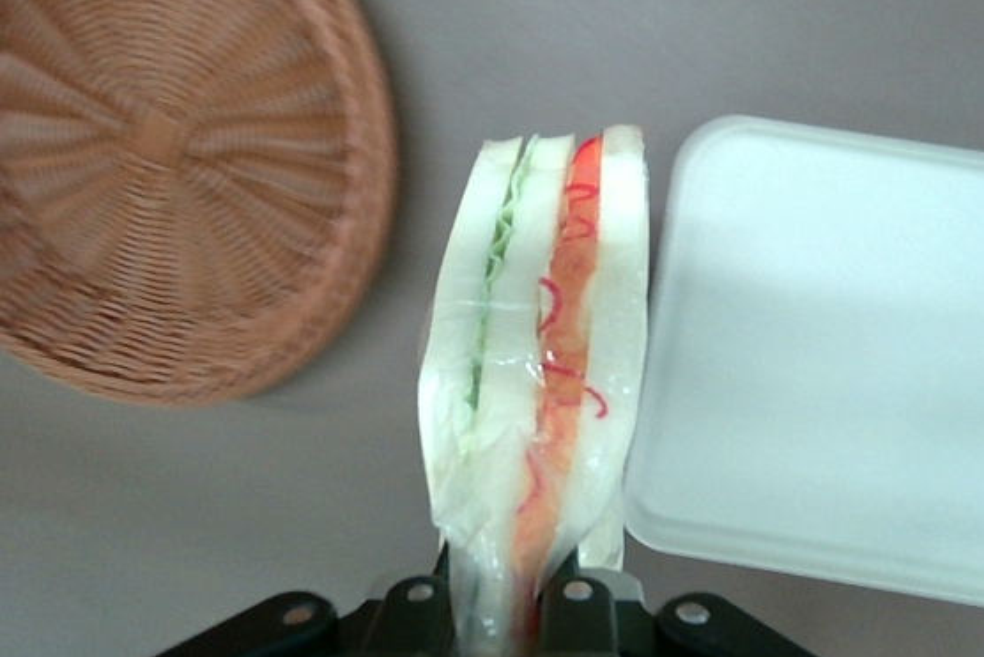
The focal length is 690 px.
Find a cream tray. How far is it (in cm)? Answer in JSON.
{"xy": [903, 363], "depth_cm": 39.8}
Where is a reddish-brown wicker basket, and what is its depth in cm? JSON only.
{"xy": [167, 149], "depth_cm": 38.8}
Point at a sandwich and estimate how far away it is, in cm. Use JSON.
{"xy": [538, 363], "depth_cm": 13.9}
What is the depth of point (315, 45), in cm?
36.4
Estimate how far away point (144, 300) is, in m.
0.412
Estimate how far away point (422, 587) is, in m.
0.117
